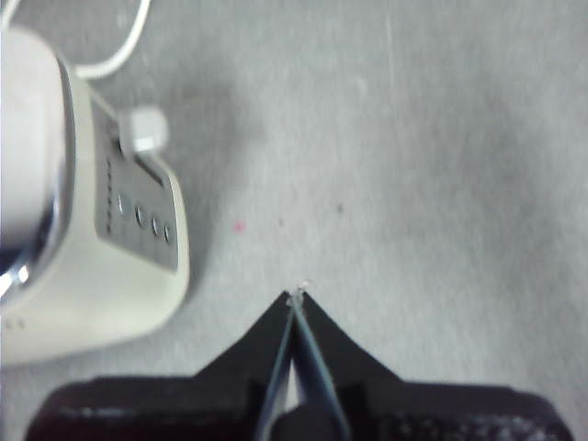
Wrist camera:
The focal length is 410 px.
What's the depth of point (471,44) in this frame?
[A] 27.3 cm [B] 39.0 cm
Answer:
[B] 39.0 cm
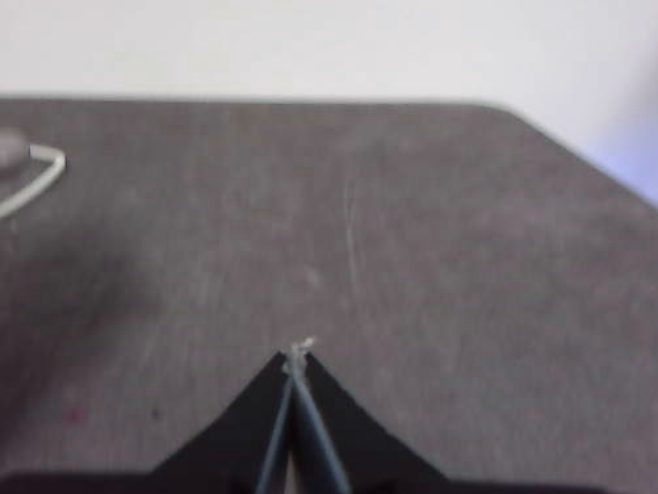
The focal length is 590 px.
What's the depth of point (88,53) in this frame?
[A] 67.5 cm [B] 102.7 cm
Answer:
[A] 67.5 cm
